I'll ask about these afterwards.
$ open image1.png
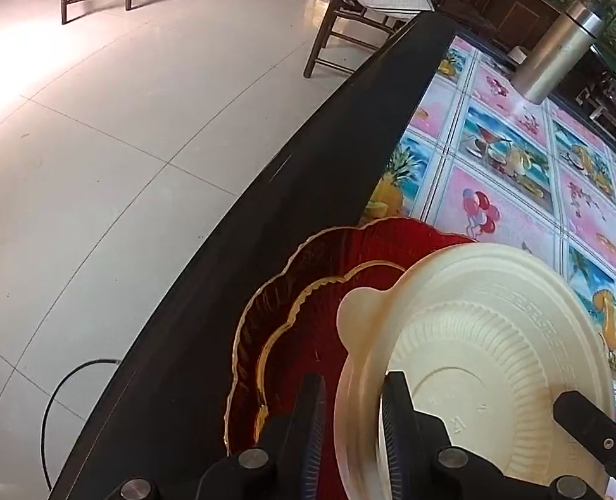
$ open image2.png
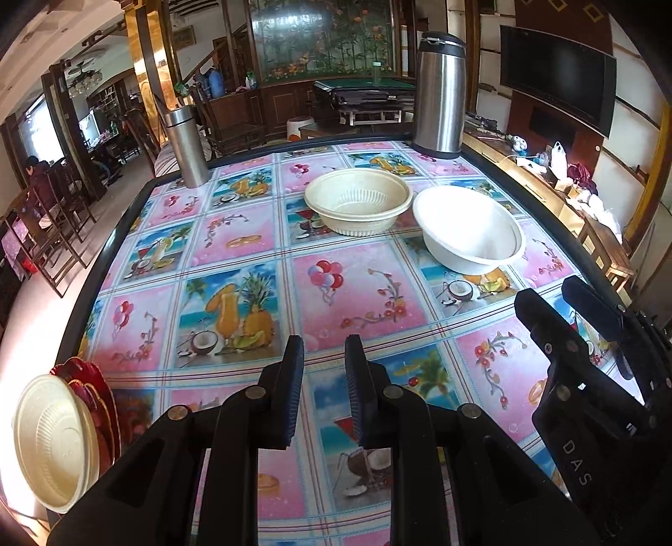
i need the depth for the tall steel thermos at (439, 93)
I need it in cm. 41.4 centimetres, roughly.
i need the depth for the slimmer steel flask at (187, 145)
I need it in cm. Estimated at 44.1 centimetres.
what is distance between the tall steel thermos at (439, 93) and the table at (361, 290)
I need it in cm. Around 48.0 centimetres.
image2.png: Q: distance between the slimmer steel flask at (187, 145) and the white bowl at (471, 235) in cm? Close to 55.0 centimetres.
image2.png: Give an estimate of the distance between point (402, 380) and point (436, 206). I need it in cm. Somewhere around 22.2 centimetres.
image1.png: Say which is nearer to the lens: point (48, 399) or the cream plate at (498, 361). The cream plate at (498, 361) is closest.
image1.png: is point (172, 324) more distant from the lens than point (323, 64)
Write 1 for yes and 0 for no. 0
